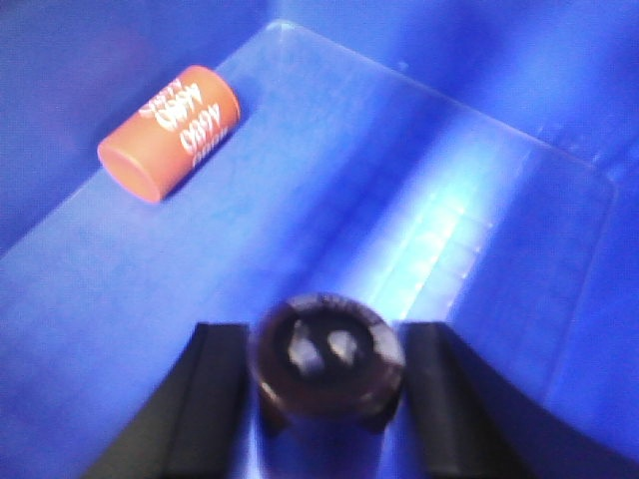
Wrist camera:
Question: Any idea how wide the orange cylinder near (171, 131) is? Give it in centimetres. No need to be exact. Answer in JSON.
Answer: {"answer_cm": 5}

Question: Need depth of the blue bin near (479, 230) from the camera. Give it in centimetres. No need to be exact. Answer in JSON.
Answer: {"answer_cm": 34}

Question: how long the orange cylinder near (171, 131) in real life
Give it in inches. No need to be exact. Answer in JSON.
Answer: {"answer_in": 4}

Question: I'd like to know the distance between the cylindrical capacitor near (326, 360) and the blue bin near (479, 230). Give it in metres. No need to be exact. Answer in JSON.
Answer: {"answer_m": 0.27}

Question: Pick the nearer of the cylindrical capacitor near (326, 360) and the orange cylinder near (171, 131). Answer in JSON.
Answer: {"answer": "cylindrical capacitor"}

